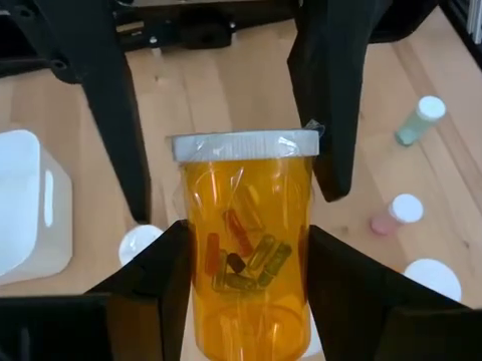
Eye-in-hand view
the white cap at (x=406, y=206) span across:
2.9 cm
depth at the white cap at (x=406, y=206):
28.6 cm
